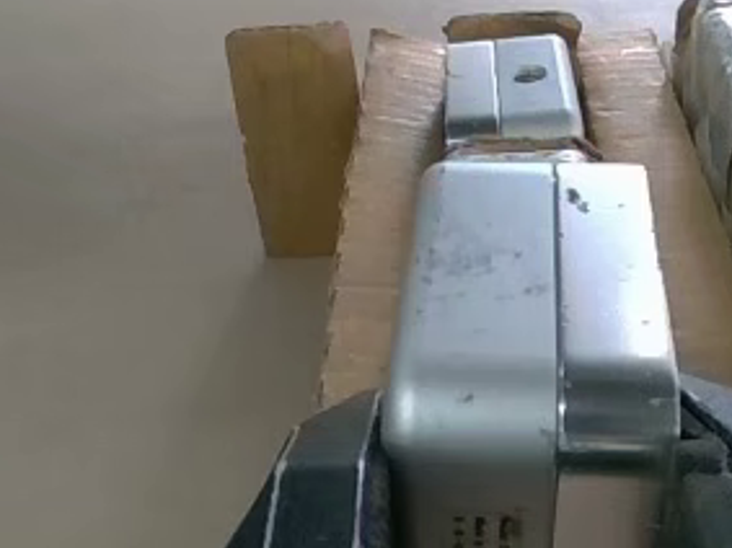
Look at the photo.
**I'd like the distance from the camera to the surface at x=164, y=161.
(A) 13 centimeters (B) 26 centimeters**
B

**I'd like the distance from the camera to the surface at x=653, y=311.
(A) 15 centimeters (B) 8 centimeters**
B

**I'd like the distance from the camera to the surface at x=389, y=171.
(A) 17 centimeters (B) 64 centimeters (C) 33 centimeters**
A

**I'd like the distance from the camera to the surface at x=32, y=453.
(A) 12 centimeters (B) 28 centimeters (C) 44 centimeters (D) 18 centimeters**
D

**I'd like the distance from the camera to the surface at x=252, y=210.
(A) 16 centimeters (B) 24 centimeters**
B

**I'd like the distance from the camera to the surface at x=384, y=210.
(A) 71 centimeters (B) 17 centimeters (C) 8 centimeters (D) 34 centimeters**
B

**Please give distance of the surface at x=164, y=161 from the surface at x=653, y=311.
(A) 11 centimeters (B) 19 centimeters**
B

